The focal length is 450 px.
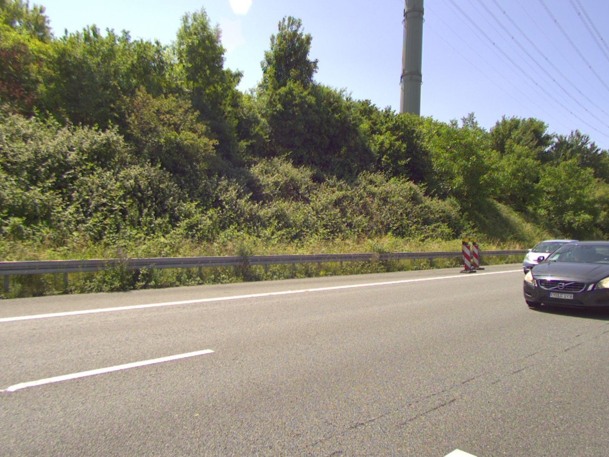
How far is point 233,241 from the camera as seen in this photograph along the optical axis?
18035 mm

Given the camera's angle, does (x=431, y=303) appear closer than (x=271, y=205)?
Yes

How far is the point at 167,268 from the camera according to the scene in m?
13.5

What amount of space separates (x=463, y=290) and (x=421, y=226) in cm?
1608

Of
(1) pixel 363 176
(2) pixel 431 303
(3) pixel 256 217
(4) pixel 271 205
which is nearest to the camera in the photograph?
(2) pixel 431 303

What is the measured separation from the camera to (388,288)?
1289cm

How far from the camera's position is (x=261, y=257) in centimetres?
1573

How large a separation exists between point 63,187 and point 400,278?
487 inches

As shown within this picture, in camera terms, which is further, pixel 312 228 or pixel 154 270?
pixel 312 228

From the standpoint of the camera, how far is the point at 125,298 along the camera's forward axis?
10.1m

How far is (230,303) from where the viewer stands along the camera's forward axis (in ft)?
32.0

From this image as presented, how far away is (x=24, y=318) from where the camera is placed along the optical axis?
7.66 meters

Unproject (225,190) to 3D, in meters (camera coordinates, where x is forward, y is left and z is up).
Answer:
(20.94, 3.67, 1.67)

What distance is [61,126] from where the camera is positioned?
765 inches

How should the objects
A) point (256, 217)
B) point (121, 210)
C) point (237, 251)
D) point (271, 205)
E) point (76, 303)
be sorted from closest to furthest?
1. point (76, 303)
2. point (237, 251)
3. point (121, 210)
4. point (256, 217)
5. point (271, 205)

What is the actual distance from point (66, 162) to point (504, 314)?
1505 centimetres

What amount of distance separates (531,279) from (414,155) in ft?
95.9

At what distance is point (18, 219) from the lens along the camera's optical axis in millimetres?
14057

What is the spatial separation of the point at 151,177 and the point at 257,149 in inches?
432

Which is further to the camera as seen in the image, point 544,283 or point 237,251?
point 237,251

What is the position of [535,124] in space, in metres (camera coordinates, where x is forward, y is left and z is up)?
(58.25, -28.65, 12.44)

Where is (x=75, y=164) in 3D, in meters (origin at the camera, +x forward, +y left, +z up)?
(16.64, 8.58, 2.29)

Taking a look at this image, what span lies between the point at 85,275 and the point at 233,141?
613 inches
